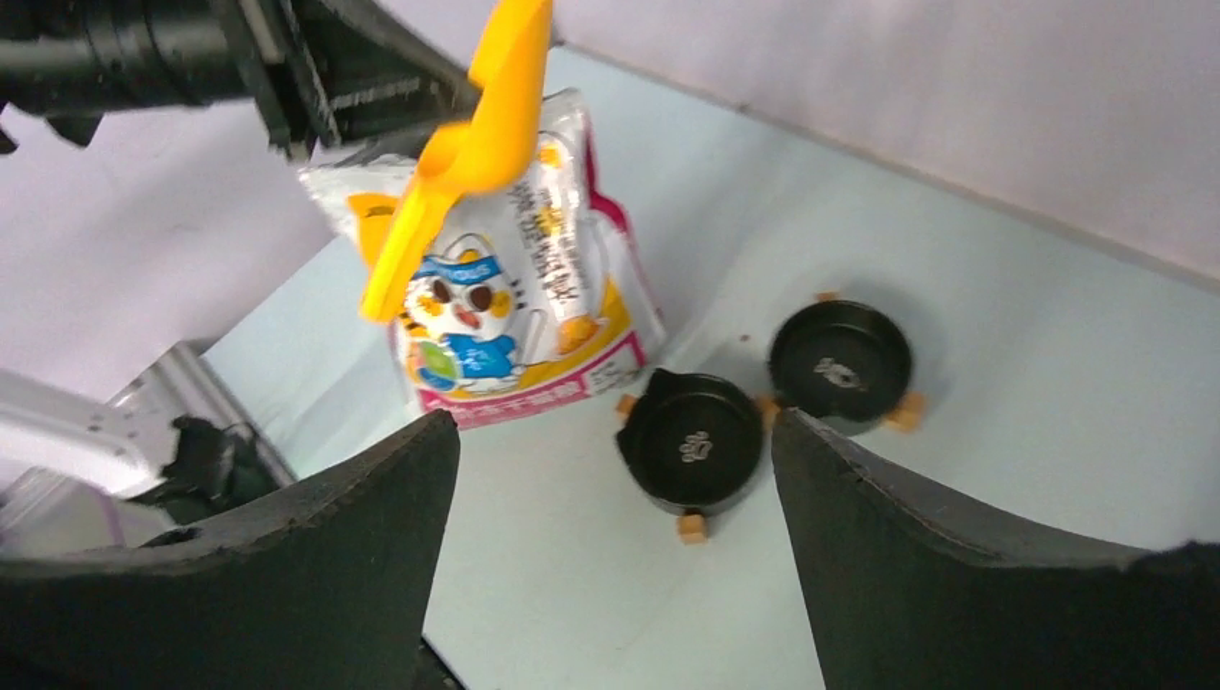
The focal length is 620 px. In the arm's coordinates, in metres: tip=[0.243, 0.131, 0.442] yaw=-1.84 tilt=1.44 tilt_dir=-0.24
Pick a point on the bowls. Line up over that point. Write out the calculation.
Bowls: at (694, 443)
Spot straight below the gripper: (735, 636)
Offset right in the picture: about -0.020 m
Offset up in the picture: about 0.165 m
Picture right, in the arm's axes = (cos(yaw), sin(yaw)) = (cos(-1.84), sin(-1.84)) = (-0.266, -0.964)
Picture up, in the arm's axes = (-sin(yaw), cos(yaw)) = (0.964, -0.266)
Move = offset right * picture right + offset up * picture up = -0.020 * (-0.266, -0.964) + 0.165 * (0.964, -0.266) = (0.164, -0.025) m
Goal = tip + move = (0.243, 0.131) + (0.164, -0.025) = (0.407, 0.106) m
Length of the move = sqrt(0.164^2 + (-0.025)^2) = 0.166 m
Lined up before the move (within 0.02 m)? 0.166 >= 0.02, so no
